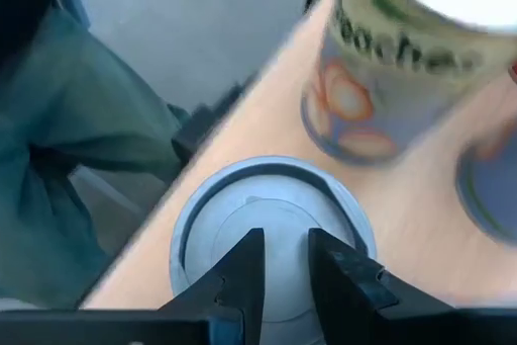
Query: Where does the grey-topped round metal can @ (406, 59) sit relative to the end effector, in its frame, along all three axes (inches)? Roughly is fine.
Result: 1 inch right, 2 inches up and 0 inches forward from the fingertips.
